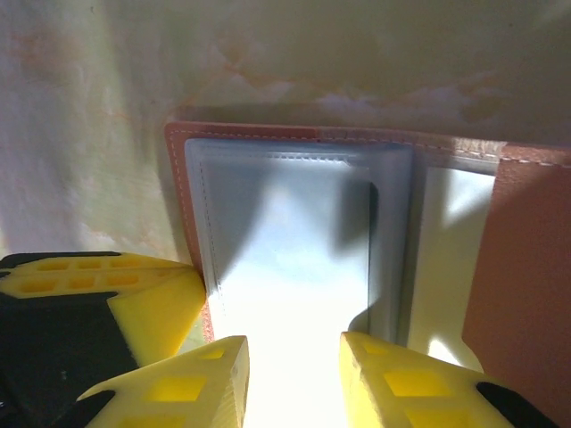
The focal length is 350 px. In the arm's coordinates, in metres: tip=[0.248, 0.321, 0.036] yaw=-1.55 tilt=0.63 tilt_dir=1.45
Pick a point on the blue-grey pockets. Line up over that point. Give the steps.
Blue-grey pockets: pixel (285, 241)
Going straight down, the gripper lands at: (315, 329)
Gap right in the image: about -0.007 m
Gap up in the image: about 0.027 m
Image right, in the arm's axes = (cos(yaw), sin(yaw)) = (cos(-1.55), sin(-1.55)) = (0.021, -1.000)
Image up, in the arm's axes = (-sin(yaw), cos(yaw)) = (1.000, 0.021)
Move = gap right * image right + gap up * image up = -0.007 * (0.021, -1.000) + 0.027 * (1.000, 0.021) = (0.027, 0.008) m
Goal = tip + move = (0.248, 0.321) + (0.027, 0.008) = (0.275, 0.329) m
Length of the move = sqrt(0.027^2 + 0.008^2) = 0.028 m
Lined up before moving (within 0.02 m)? 0.028 >= 0.02, so no
